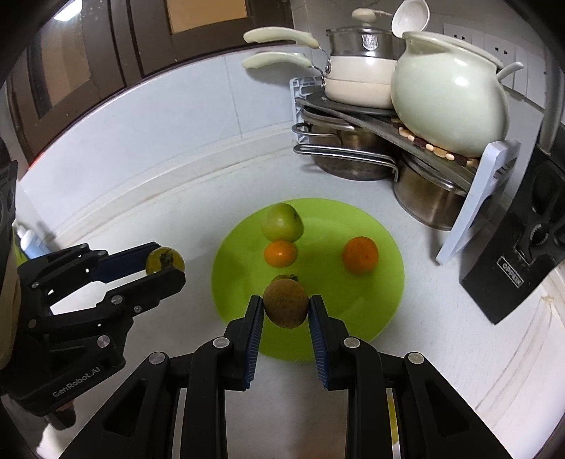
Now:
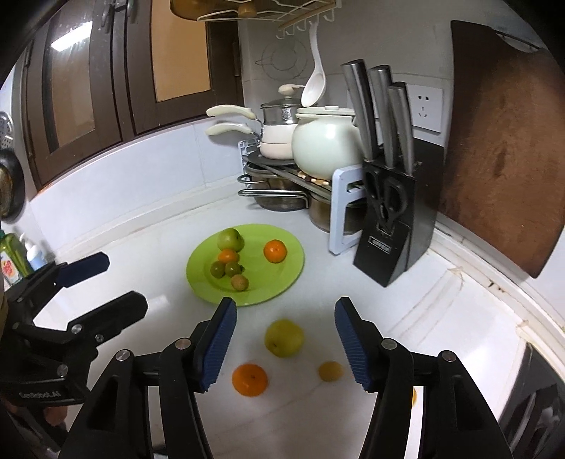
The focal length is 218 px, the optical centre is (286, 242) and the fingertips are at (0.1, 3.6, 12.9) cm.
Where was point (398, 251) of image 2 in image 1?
[530, 288]
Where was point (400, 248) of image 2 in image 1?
[534, 285]
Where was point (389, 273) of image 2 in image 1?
[508, 311]
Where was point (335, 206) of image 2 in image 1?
[475, 201]
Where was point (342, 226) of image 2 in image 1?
[467, 229]
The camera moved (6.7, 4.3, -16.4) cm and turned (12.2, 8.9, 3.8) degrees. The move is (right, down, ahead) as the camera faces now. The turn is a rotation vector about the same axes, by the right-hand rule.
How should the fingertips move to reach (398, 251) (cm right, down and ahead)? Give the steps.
Match in image 1: (530, 288)
Lens distortion: too large to triangulate
Depth ~ 29.8 cm
Right of the camera ~ 17.0 cm
Down from the camera ~ 1.4 cm
Offset = (right, down, depth) - fingertips = (17.0, 1.4, 29.8) - (0.1, 3.6, 12.9) = (16.9, -2.2, 16.9) cm
Is that point where the fingertips would close? no
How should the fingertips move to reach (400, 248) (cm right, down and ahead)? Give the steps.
Match in image 1: (534, 285)
Lens distortion: too large to triangulate
Depth ~ 29.3 cm
Right of the camera ~ 17.1 cm
Down from the camera ~ 0.9 cm
Offset = (right, down, depth) - fingertips = (17.1, 0.9, 29.3) - (0.1, 3.6, 12.9) = (17.0, -2.7, 16.4) cm
Is that point where the fingertips would close? no
